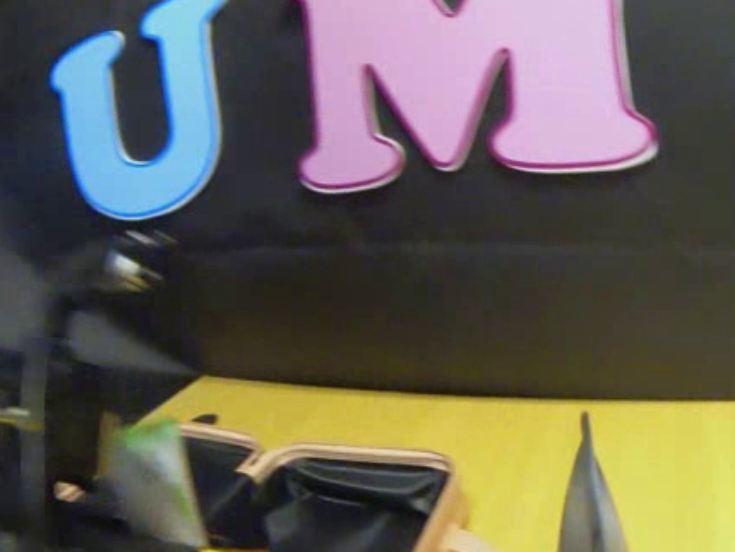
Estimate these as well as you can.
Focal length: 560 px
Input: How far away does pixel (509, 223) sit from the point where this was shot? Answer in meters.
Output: 0.55
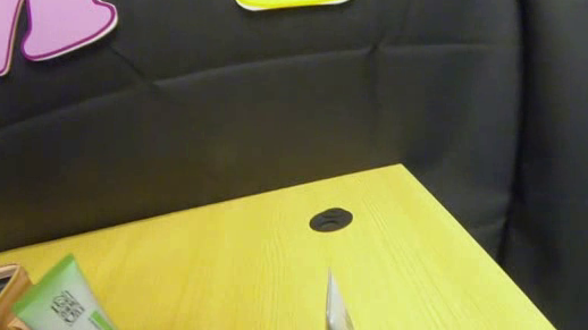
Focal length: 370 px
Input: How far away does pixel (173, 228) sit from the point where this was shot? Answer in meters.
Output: 0.54
